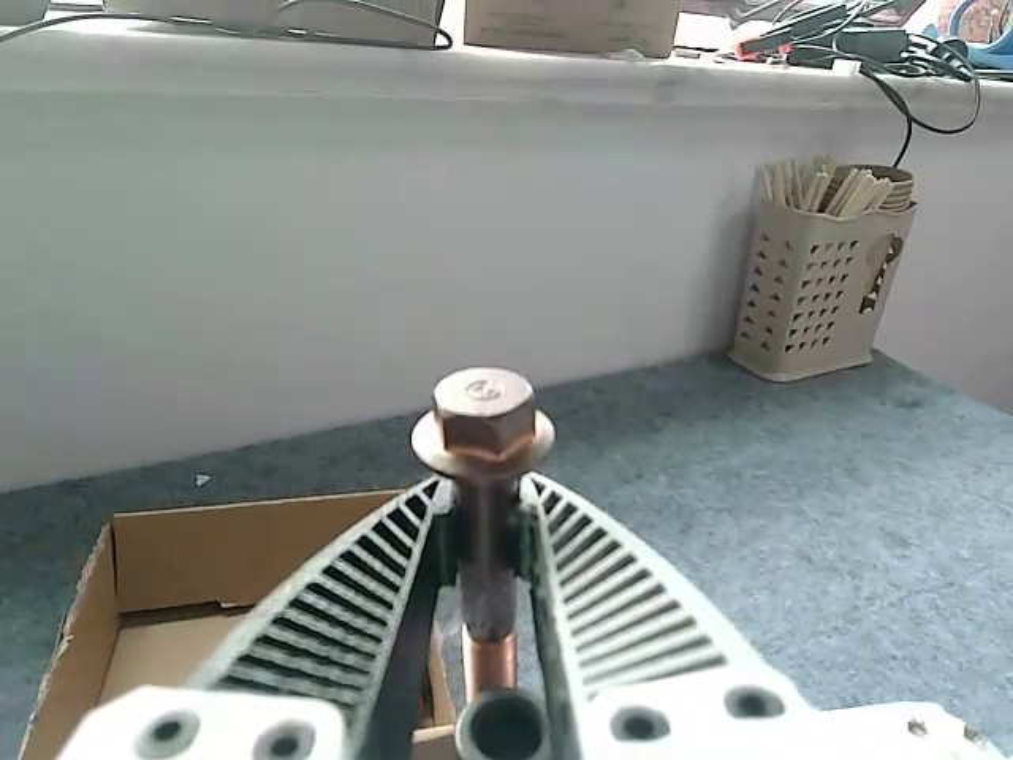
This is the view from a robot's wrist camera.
Could you tell me the width of the bolt at (483,404), in m? Number only. 0.016
